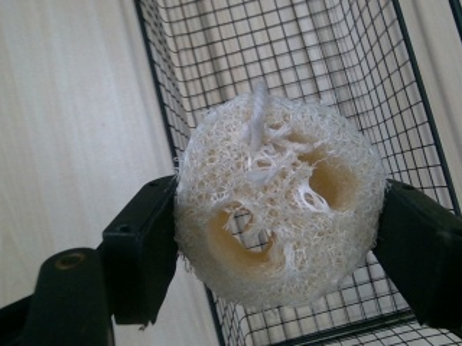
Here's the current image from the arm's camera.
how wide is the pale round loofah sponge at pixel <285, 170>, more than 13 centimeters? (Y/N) N
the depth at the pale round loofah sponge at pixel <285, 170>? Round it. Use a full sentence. The distance from the camera to the pale round loofah sponge at pixel <285, 170> is 8 centimeters.
